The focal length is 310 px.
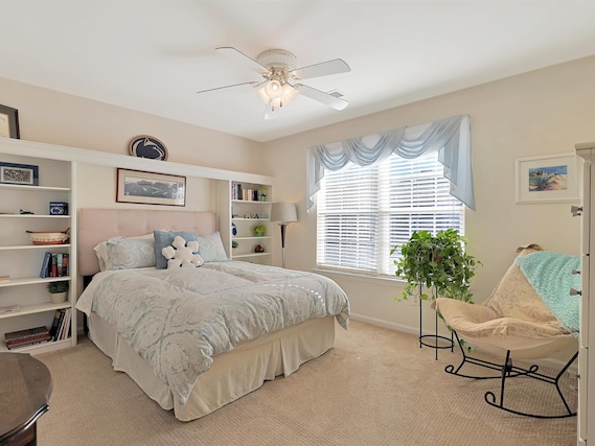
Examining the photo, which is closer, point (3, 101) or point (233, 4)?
point (233, 4)

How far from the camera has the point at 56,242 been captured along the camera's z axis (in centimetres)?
296

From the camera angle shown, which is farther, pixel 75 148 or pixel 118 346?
pixel 75 148

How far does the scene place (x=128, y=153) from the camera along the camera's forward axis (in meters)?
3.66

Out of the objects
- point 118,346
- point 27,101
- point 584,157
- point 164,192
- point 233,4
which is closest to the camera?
point 584,157

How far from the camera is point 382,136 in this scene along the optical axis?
365cm

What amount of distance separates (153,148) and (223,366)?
2.91 meters

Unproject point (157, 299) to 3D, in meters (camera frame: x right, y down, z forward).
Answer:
(-1.01, 0.55, 2.19)

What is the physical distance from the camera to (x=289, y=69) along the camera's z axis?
2.45m

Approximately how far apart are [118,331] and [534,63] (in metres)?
4.00

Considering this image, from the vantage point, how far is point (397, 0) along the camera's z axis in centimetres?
188

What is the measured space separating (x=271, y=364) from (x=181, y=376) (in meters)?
0.83

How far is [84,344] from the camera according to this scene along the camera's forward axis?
3.05 m

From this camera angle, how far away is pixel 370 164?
3739 mm

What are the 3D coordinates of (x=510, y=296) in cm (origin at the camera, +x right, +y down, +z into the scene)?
(172, 59, 254)

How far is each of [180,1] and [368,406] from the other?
2.86m

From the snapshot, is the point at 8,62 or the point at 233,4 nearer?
the point at 233,4

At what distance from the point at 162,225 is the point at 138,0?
102 inches

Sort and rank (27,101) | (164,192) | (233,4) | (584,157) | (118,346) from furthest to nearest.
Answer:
(164,192)
(27,101)
(118,346)
(233,4)
(584,157)

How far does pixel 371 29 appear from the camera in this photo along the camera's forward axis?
216cm

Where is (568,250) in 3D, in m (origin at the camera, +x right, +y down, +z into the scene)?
(2.22, 0.22, 2.60)

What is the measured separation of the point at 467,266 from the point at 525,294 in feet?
1.60

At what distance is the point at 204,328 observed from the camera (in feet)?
6.07
